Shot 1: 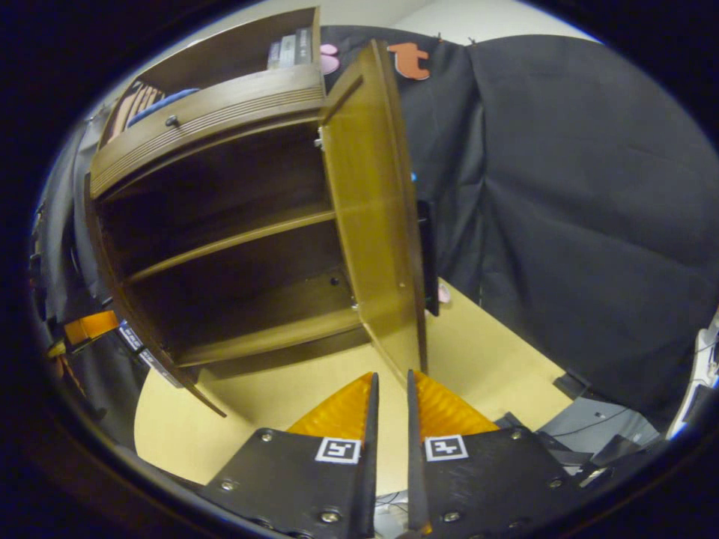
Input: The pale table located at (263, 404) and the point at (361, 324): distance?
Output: About 34.9 centimeters.
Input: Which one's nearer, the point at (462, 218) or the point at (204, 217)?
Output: The point at (204, 217).
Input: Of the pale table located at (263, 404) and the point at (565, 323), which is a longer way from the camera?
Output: The point at (565, 323).
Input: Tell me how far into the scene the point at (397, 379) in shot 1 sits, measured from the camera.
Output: About 45.9 centimeters.
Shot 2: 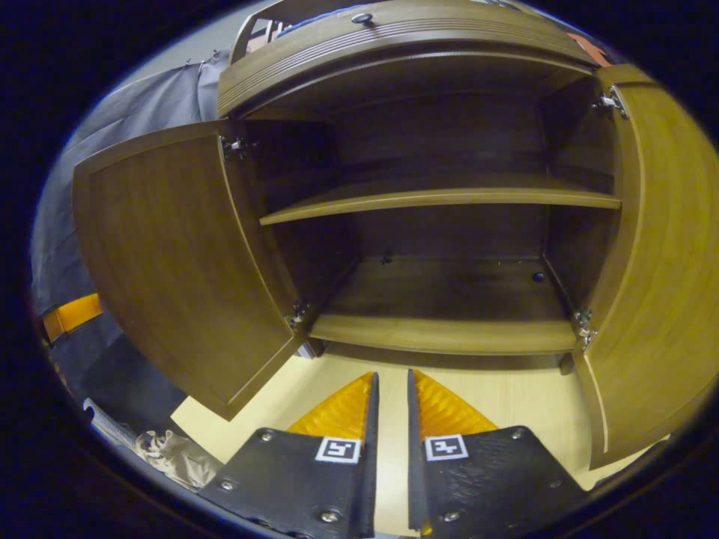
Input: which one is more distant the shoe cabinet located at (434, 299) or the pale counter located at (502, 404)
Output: The shoe cabinet.
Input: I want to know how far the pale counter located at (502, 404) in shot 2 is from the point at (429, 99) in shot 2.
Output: About 74.7 centimeters.
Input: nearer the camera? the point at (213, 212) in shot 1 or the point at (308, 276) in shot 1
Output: The point at (213, 212) in shot 1.
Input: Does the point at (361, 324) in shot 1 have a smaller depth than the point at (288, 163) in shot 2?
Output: Nope.
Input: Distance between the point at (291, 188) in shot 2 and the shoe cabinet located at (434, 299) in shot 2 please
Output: About 41.2 centimeters.
